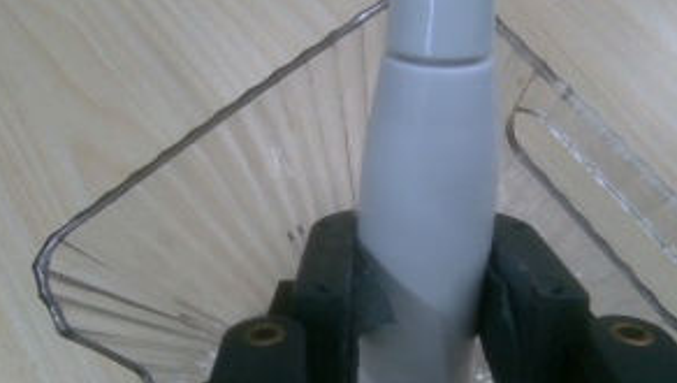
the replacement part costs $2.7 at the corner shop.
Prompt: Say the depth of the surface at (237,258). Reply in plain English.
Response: Looks like 7.7 in.

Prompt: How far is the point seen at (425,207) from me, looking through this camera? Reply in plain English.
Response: The camera is 3.1 in from the point seen at (425,207).

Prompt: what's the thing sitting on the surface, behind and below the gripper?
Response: a clear ribbed dish or tray

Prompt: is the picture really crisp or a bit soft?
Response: it's a bit soft and grainy, without much fine detail.

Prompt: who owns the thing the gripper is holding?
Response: i can't tell who owns it from the photo.

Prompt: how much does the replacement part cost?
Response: it costs $2.7.

